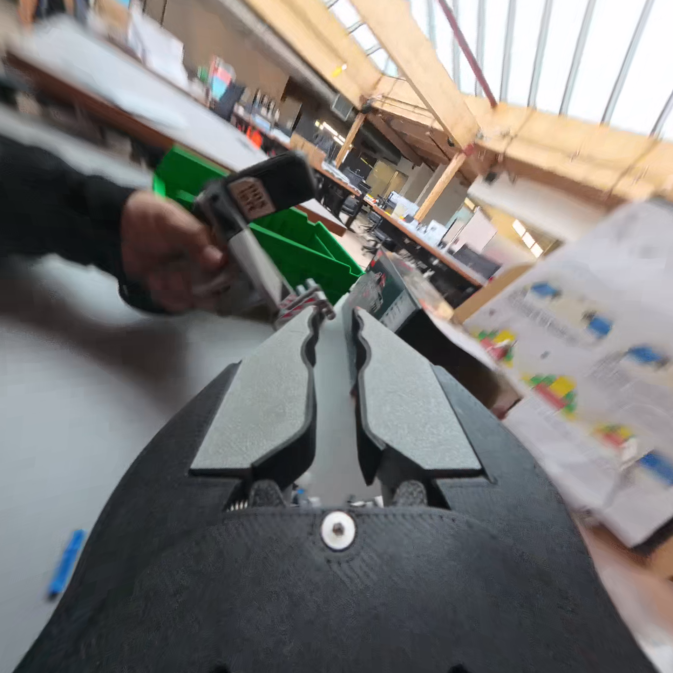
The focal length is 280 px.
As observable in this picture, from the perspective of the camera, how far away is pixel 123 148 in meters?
0.59

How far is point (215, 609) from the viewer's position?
0.04 meters

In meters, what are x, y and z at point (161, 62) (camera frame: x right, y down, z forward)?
(-1.479, -2.316, 2.390)

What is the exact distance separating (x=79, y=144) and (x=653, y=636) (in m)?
1.00

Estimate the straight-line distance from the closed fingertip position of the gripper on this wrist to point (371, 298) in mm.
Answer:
303

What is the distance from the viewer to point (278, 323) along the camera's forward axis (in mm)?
183

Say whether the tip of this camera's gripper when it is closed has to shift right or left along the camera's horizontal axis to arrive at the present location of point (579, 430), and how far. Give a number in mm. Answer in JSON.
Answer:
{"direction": "right", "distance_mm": 282}

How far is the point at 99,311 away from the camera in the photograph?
0.26 metres

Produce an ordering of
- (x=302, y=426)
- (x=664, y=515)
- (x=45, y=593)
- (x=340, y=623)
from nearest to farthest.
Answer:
(x=340, y=623) → (x=302, y=426) → (x=45, y=593) → (x=664, y=515)

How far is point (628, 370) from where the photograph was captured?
334 mm

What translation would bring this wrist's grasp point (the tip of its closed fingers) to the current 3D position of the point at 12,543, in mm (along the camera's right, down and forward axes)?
(-151, 111, -21)

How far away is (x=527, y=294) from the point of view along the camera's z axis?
408 mm

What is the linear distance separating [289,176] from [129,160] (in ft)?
1.67

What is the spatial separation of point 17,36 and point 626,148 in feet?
23.08

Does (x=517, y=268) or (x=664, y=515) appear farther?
(x=517, y=268)

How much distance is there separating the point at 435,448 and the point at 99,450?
20.9cm

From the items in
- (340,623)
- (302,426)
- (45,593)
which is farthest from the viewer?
(45,593)

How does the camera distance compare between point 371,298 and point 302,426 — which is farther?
point 371,298

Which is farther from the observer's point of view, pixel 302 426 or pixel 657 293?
pixel 657 293

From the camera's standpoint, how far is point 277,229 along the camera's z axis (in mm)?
562

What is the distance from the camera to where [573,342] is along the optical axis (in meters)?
0.37

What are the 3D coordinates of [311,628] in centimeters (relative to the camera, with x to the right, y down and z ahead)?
(-0.4, 4.1, 3.9)

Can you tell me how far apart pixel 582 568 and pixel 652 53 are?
6786 mm

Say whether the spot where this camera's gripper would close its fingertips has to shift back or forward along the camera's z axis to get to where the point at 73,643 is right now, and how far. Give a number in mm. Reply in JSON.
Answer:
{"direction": "back", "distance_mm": 112}

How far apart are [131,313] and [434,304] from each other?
335mm

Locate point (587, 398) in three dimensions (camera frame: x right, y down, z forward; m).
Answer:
(0.300, 0.074, 0.337)

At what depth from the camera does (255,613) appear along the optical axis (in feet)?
0.13
